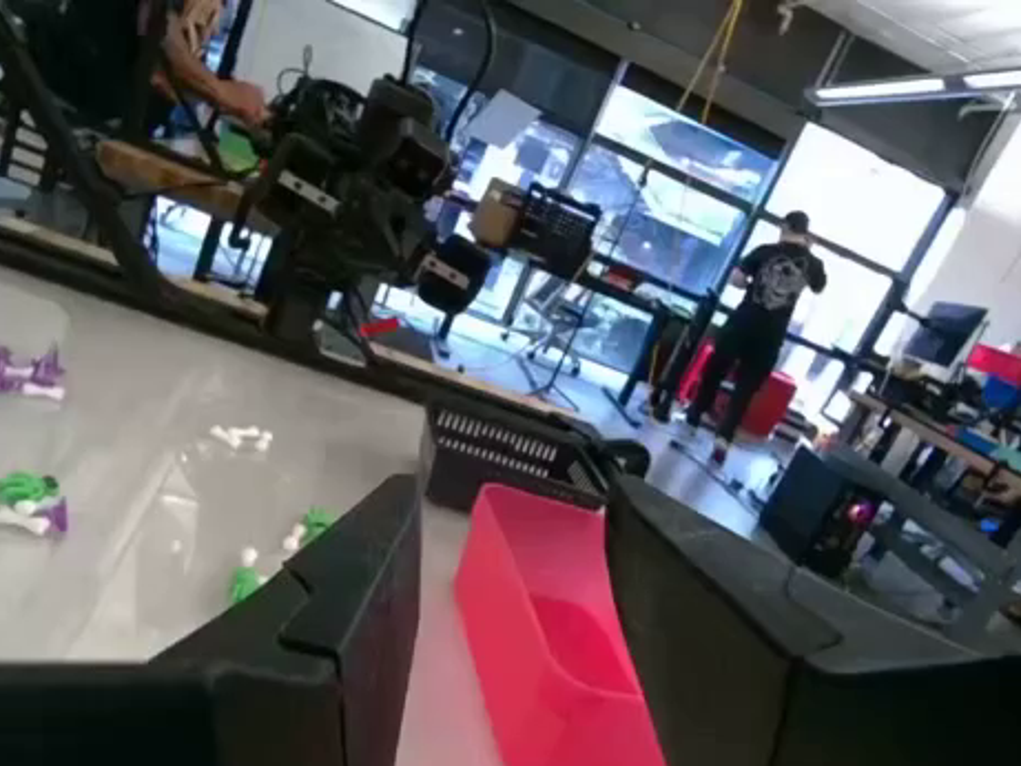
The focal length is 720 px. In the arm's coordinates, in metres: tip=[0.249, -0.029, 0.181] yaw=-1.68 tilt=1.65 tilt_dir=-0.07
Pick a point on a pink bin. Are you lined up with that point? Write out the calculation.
Pink bin: pixel (579, 744)
Going straight down, the gripper lands: below the image
Error right in the image ≈ 0.106 m
Error up in the image ≈ 0.159 m
Image right, in the arm's axes = (cos(yaw), sin(yaw)) = (cos(-1.68), sin(-1.68)) = (-0.109, -0.994)
Image up, in the arm's axes = (-sin(yaw), cos(yaw)) = (0.994, -0.109)
Move = error right · image right + error up · image up = 0.106 · (-0.109, -0.994) + 0.159 · (0.994, -0.109) = (0.146, -0.123) m
Goal = tip + move = (0.249, -0.029) + (0.146, -0.123) = (0.395, -0.152) m
Length of the move = √(0.146² + (-0.123)²) = 0.191 m
Lined up (within 0.02 m)? 0.191 ≥ 0.02, so no
